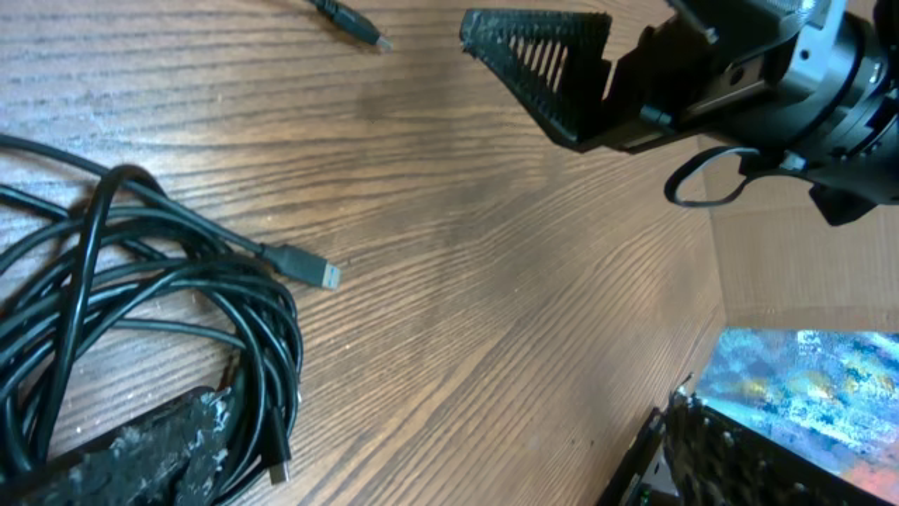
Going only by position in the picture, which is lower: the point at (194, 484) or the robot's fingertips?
The point at (194, 484).
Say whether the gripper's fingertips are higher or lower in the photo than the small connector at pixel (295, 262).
Lower.
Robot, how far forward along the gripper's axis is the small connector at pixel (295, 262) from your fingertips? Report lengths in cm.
12cm.
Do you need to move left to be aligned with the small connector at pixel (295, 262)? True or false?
True.
